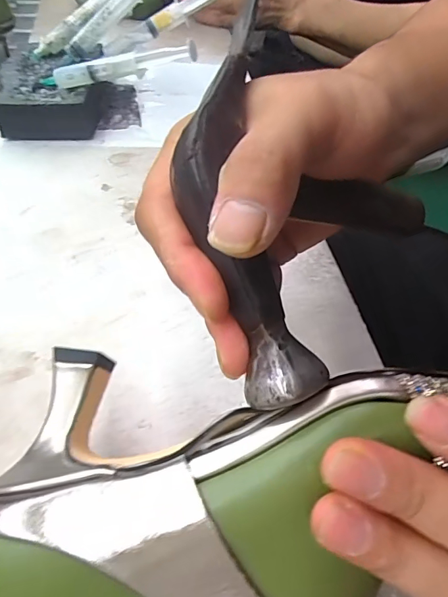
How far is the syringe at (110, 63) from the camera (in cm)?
34.7
